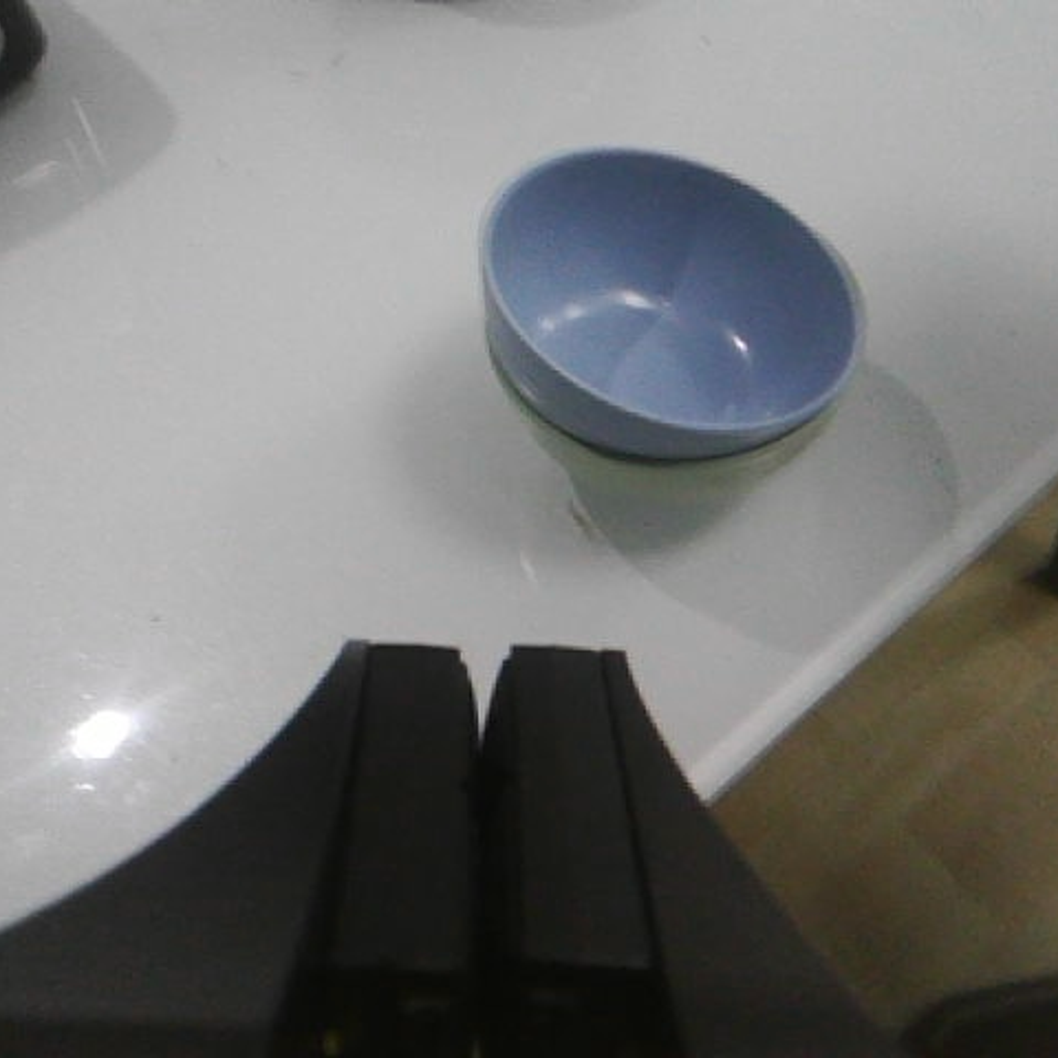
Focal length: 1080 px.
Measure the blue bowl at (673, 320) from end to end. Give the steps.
True size ~ 12.8 cm
Opposite edges: (486, 304), (858, 304)
Size in the image = 858 - 486 = 372 px
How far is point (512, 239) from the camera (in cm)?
39.7
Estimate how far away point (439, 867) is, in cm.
8.0
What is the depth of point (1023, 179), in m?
0.48
